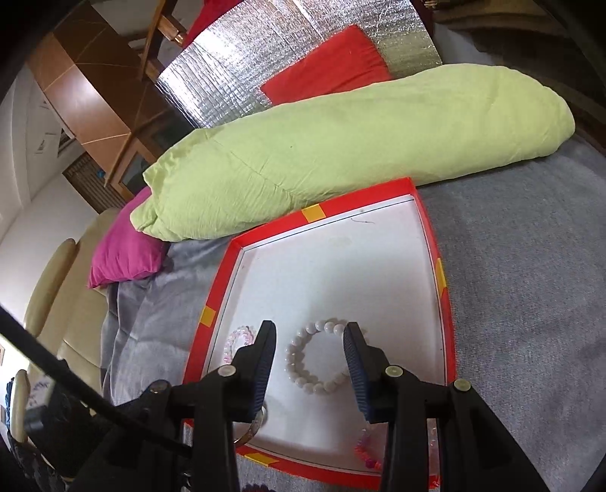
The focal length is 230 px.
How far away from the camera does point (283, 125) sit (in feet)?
0.85

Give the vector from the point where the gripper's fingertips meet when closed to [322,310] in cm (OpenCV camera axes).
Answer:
(1.3, 0.4, 8.3)

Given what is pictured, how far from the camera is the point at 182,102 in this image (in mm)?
699

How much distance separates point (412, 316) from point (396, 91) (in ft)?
0.92

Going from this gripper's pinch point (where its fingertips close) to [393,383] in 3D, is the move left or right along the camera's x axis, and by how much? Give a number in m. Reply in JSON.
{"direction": "right", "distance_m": 0.030}

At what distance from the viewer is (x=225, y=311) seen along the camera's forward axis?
29.8cm

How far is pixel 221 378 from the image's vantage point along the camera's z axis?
0.245 ft

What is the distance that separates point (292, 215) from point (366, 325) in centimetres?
17.3

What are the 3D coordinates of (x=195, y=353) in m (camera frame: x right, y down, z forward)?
(-0.138, 0.107, 0.250)

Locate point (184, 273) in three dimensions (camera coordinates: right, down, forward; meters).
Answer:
(-0.289, 0.016, 0.492)

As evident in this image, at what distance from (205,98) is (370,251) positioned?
94.2cm

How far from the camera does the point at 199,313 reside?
0.35 meters

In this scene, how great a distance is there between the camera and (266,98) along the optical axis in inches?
27.52

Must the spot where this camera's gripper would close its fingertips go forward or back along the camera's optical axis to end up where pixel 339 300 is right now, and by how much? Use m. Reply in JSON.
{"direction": "forward", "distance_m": 0.079}

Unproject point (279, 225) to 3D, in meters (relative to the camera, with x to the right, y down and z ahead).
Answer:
(-0.038, -0.055, 0.308)

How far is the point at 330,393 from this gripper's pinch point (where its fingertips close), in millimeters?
71

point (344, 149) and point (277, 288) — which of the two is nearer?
point (344, 149)

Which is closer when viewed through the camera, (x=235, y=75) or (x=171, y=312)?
(x=171, y=312)

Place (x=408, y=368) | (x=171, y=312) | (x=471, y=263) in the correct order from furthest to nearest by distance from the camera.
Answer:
(x=171, y=312), (x=471, y=263), (x=408, y=368)

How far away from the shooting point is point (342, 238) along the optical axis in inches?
9.97

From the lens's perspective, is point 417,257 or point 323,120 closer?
point 417,257

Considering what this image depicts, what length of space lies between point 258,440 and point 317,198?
0.903 ft

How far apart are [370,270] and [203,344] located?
218 mm

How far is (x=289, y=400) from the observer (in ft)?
0.57

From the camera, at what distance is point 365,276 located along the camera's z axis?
0.21 m

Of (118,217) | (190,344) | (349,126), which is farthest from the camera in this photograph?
(118,217)

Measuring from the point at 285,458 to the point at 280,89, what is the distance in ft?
2.96
